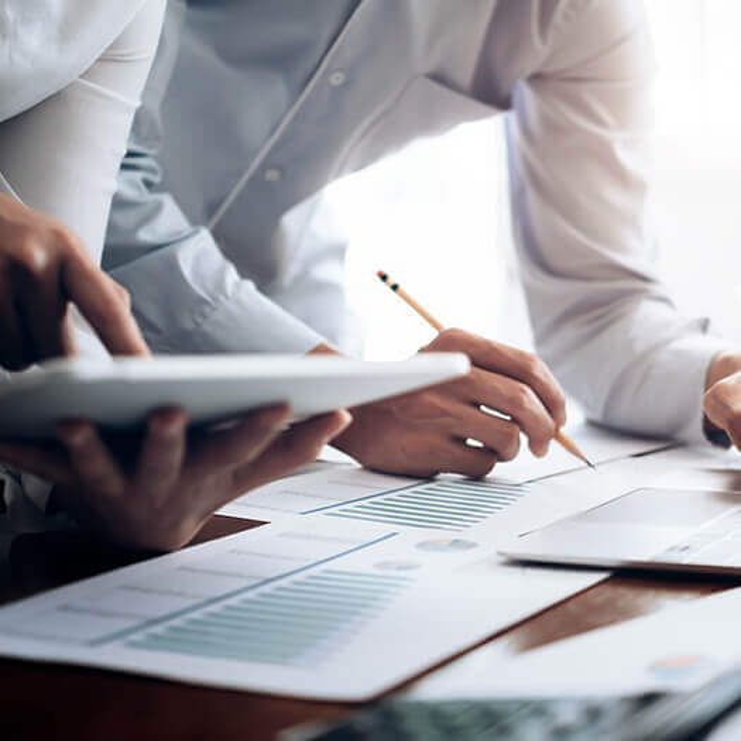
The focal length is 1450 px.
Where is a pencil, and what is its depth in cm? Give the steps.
Pixel: (439, 326)
Edge pixels: (377, 273), (592, 467)
Size in the image = sqrt((592 - 377)**2 + (467 - 273)**2) = 290 px
Real size ~ 18.0 cm
Distance from the camera = focal length * real size / size in the image = 1450 * 18.0 / 290 = 90.0 cm
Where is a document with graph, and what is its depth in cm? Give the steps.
Pixel: (426, 493)
Edge pixels: (223, 514), (664, 446)
Size in the image = sqrt((664 - 223)**2 + (514 - 446)**2) = 446 px
Real size ~ 24.9 cm
Distance from the camera = focal length * real size / size in the image = 1450 * 24.9 / 446 = 81.0 cm
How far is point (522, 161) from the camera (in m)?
1.285
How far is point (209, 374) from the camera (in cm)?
54.8
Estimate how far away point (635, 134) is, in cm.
124.4
